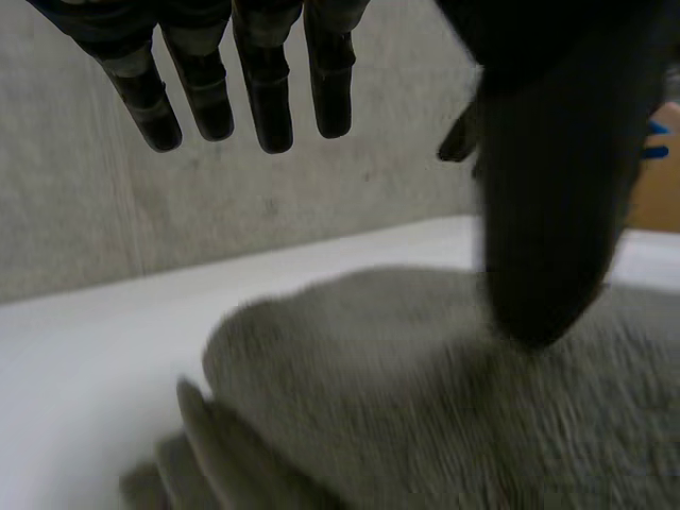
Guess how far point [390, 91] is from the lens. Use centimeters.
78.6 cm.
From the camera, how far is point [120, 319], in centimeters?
43.2 cm.
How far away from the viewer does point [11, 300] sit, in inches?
19.8 in.
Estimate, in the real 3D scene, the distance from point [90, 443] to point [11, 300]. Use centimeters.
36.7 cm.
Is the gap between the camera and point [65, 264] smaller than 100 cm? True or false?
True.
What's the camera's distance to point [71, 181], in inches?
20.6 in.
